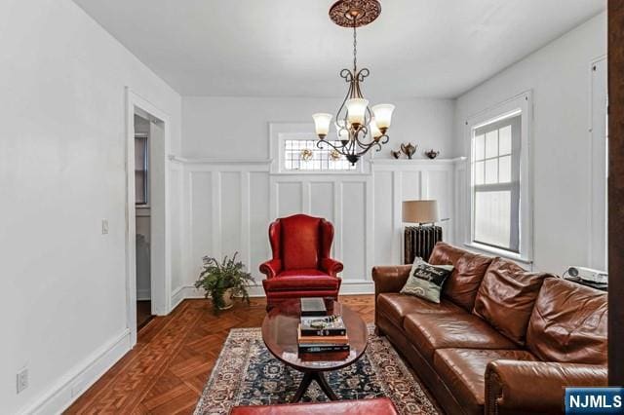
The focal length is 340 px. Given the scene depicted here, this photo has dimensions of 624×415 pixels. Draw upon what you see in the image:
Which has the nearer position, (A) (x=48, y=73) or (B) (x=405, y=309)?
(A) (x=48, y=73)

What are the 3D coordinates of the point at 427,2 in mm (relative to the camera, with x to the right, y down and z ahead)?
(835, -1484, 2477)

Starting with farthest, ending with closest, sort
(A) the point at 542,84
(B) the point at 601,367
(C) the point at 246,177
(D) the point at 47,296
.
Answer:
(C) the point at 246,177
(A) the point at 542,84
(D) the point at 47,296
(B) the point at 601,367

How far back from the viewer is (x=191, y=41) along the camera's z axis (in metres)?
3.06

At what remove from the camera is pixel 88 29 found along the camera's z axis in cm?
260

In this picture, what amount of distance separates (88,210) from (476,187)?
433 cm

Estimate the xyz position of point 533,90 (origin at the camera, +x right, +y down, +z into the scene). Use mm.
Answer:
(2193, -1161, 3387)

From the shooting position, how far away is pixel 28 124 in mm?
2002

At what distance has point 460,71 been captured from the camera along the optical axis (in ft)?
12.8

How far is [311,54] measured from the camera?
3359 mm

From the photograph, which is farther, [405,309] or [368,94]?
[368,94]

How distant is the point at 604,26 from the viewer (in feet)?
8.53

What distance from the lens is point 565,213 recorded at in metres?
3.01

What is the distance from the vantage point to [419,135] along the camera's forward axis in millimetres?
4988

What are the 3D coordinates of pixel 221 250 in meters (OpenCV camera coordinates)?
(-1.24, 0.60, 4.73)

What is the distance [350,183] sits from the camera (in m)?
4.83

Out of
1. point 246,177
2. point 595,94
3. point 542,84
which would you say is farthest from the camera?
point 246,177

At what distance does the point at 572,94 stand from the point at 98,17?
3.89m

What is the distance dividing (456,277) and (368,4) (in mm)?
2287

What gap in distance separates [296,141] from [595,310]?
12.8 ft

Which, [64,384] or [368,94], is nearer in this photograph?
[64,384]

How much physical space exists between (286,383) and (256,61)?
2.99m

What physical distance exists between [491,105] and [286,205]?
2856 millimetres
